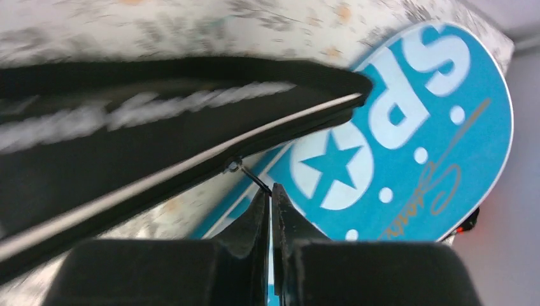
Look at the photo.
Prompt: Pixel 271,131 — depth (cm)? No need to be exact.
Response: 23 cm

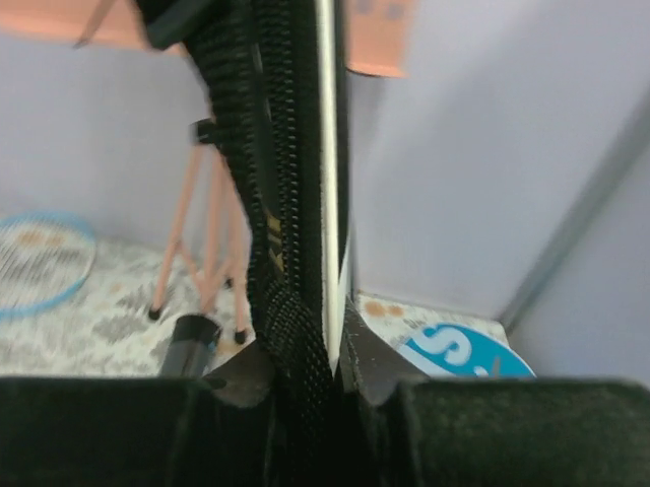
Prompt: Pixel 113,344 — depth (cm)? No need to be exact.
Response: 62 cm

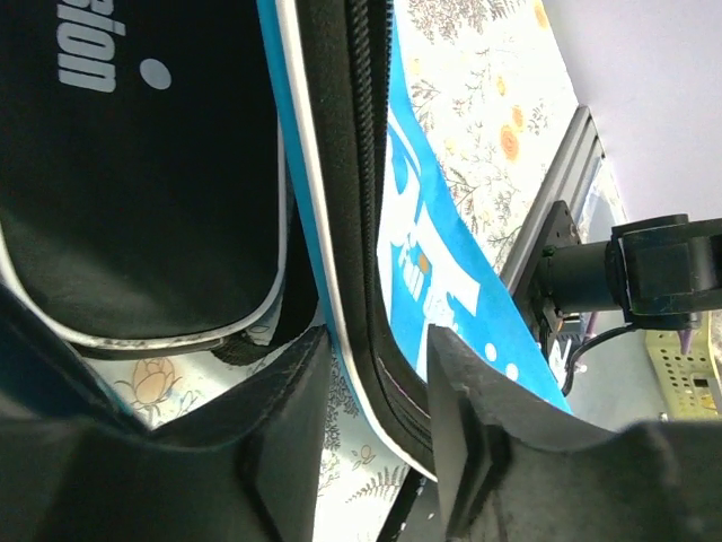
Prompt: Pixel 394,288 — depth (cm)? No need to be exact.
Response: 23 cm

